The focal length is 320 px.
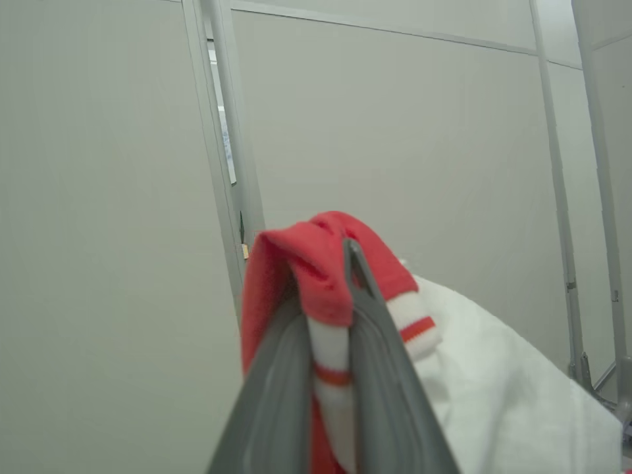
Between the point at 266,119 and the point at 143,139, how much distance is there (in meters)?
0.181

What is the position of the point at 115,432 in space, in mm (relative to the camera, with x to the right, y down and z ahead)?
(-282, 275, 467)

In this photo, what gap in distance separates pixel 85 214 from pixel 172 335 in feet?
0.667

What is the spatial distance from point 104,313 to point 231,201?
229 mm

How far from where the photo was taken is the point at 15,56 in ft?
1.305

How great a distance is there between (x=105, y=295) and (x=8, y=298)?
0.108 meters

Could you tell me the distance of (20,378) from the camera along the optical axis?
0.425 metres

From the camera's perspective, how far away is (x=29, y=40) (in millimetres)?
401

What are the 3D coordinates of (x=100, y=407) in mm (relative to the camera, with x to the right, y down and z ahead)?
(-296, 235, 457)

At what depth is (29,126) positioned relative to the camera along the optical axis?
0.409 meters

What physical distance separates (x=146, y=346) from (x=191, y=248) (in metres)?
0.151

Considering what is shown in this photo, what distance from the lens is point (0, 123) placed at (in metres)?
0.398

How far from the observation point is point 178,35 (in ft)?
1.515

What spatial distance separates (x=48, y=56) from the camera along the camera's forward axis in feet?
1.341

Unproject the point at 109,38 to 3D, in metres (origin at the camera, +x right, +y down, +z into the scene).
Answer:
(-0.278, -0.268, 0.431)

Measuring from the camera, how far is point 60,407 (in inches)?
17.40

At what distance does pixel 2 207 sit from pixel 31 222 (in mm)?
35

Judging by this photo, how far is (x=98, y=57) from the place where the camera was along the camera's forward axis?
0.428 meters
